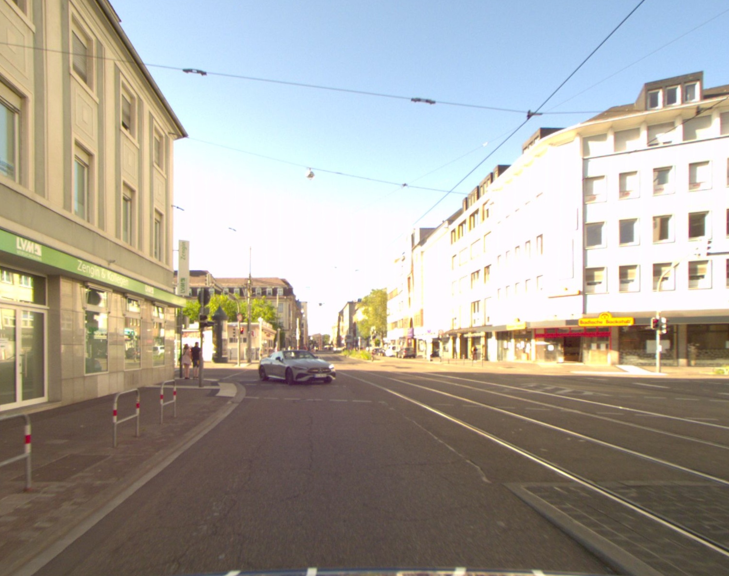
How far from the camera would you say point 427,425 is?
854 cm

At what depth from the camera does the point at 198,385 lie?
16966mm

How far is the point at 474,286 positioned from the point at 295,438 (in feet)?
145

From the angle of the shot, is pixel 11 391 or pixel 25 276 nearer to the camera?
pixel 11 391

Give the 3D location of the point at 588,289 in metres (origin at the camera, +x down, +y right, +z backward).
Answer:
(0.39, 14.95, -32.17)

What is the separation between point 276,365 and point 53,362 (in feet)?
29.6

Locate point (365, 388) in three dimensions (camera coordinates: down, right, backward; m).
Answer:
(3.69, -0.05, -15.69)

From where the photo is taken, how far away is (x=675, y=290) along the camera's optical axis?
3059cm

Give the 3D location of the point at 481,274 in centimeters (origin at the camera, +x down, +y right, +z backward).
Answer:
(-113, 1167, -4778)

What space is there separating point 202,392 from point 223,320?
25.9m

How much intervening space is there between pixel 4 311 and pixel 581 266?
32.6 metres

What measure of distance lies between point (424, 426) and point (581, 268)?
27.6 meters

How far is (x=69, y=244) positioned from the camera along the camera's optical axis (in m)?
10.6

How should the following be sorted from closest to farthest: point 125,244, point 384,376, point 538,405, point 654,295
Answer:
point 538,405, point 125,244, point 384,376, point 654,295

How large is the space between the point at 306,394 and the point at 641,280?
2630 centimetres

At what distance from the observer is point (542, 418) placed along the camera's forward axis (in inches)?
375

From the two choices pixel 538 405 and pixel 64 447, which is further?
pixel 538 405

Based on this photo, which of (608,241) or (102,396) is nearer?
(102,396)

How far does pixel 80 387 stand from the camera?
34.8 ft

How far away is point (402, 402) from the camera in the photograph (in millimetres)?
11918

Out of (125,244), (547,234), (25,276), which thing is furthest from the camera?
(547,234)

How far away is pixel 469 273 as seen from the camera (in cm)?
5096

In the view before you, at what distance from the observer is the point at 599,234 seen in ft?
118
